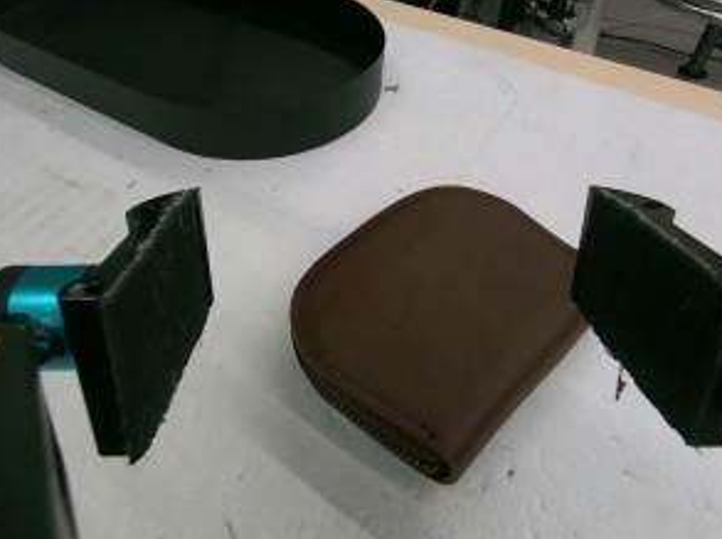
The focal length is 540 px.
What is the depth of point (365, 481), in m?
0.169
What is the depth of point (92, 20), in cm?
38.4
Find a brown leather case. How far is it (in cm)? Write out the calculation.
Position in the image: (439, 323)
Edges: (347, 237), (529, 392)
Size in pixels = sqrt((529 - 347)**2 + (392 - 237)**2) = 239 px
Real size ~ 8.3 cm
Distance = focal length * real size / size in pixels = 540 * 8.3 / 239 = 18.8 cm
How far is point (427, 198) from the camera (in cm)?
21.9
